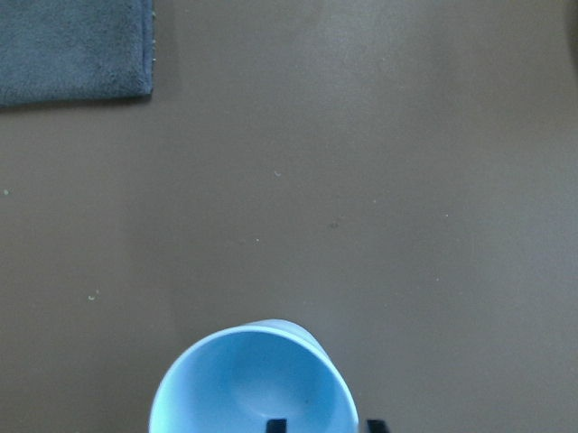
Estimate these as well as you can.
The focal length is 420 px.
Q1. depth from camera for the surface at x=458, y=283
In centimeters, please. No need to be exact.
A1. It's roughly 23 centimeters from the lens.

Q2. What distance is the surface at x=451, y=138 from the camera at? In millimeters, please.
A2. The camera is 239 millimeters from the surface at x=451, y=138.

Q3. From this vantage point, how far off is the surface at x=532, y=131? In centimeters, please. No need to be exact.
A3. That's 24 centimeters.

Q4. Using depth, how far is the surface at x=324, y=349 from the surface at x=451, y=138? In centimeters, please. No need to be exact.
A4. Approximately 14 centimeters.

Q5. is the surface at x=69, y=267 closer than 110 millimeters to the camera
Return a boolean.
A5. false

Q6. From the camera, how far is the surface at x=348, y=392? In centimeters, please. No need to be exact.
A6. Looks like 16 centimeters.

